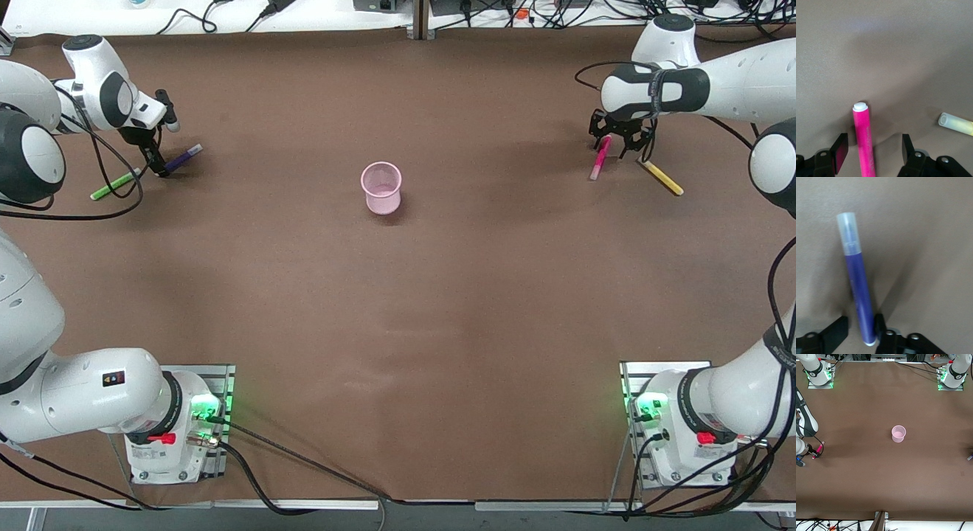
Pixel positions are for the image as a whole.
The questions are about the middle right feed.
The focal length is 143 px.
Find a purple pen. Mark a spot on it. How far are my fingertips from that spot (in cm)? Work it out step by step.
Where the fingertips would meet: pixel (860, 321), depth ≈ 16.4 cm
Purple pen: pixel (857, 284), depth ≈ 13.3 cm
Ahead = object depth − fingertip depth = 13.3 − 16.4 = -3.1 cm
Right of the fingertips ≈ -0.1 cm
Down from the fingertips ≈ -4.6 cm
Straight-line distance = √(ahead² + right² + down²) = √((-3.1)² + (-0.1)² + (-4.6)²) = 5.5 cm
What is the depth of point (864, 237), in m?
0.136
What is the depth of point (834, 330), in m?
0.124
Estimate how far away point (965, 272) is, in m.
0.158
